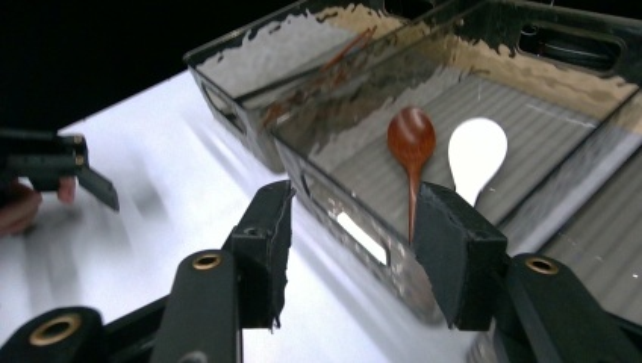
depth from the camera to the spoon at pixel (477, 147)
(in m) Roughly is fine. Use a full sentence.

From the lens, the spoon at pixel (477, 147) is about 0.26m away.

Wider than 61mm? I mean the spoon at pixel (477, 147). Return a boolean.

false

